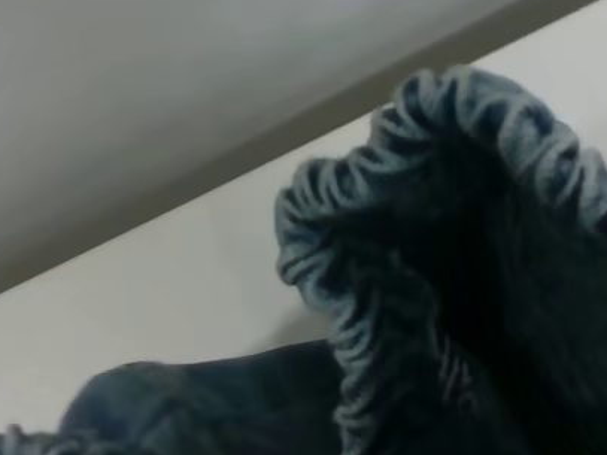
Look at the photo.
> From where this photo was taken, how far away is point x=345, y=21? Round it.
52 cm, roughly.
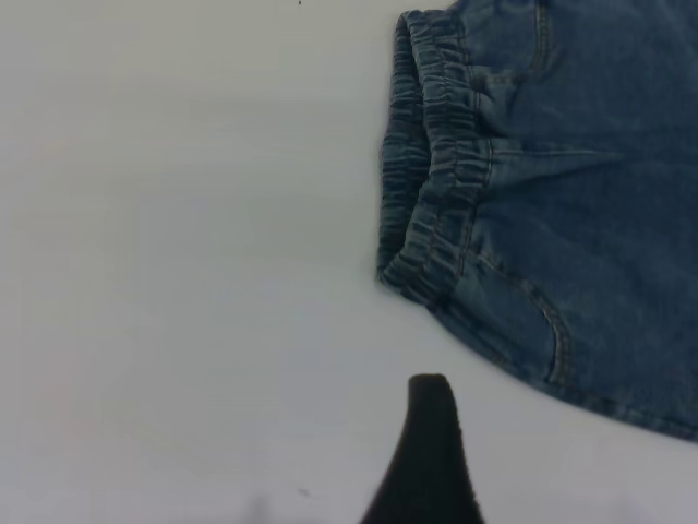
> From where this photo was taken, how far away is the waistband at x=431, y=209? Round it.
43 cm, roughly.
